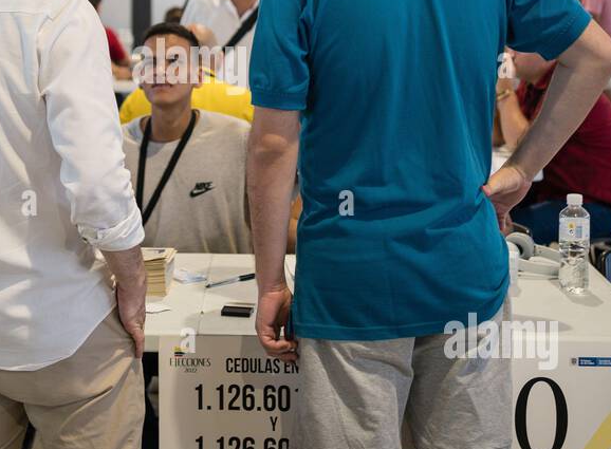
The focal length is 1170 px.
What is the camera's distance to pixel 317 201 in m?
1.92

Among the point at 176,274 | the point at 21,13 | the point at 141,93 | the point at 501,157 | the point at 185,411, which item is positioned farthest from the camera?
the point at 501,157

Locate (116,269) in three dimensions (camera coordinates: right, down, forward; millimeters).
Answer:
(-322, 78, 1983)

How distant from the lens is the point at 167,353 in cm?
236

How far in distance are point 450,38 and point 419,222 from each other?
0.29 metres

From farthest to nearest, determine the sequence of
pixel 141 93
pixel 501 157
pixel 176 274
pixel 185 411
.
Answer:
pixel 501 157 > pixel 141 93 > pixel 176 274 > pixel 185 411

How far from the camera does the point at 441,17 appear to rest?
1.82m

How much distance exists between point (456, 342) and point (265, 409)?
56cm

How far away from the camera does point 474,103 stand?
1.90 meters

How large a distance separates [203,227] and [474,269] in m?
1.40

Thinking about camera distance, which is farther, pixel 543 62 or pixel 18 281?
pixel 543 62

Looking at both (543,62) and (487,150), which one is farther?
(543,62)

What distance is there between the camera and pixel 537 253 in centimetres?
298

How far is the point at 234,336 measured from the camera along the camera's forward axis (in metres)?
2.35

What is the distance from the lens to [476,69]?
188 centimetres

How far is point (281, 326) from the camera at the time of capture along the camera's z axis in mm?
2056

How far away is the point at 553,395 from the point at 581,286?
1.48ft

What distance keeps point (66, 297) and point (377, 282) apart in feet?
1.70

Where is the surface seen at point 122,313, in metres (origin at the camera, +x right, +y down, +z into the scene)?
(-0.32, 0.16, 2.04)

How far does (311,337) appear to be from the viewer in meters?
1.94

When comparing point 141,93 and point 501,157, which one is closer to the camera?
point 141,93

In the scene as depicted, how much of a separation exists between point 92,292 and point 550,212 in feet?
6.91

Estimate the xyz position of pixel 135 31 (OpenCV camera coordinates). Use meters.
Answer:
(-1.68, -1.92, 11.42)
